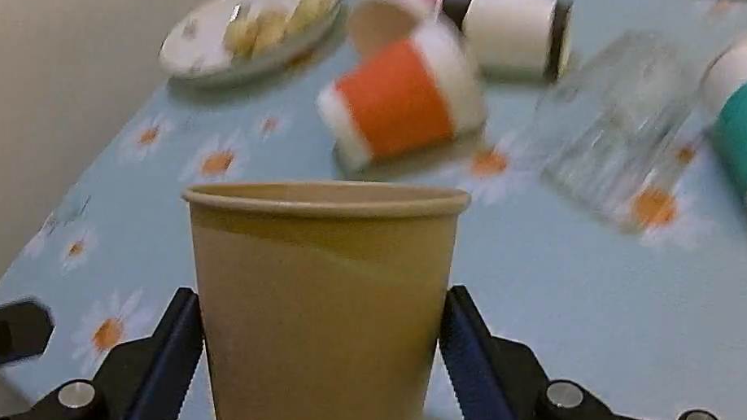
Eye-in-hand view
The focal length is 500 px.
[request] Which is it in the photo: is the brown paper cup located at (321, 283) up or down from the orange-sleeved cup located at (411, 96)?
[reply] down
[request] Measured from the camera, is the brown paper cup located at (321, 283) farther or closer than the orange-sleeved cup located at (411, 96)?
[reply] closer
[request] With the gripper fingers opening to 5.4 inches, is the orange-sleeved cup located at (411, 96) too wide to fit between them?
[reply] no
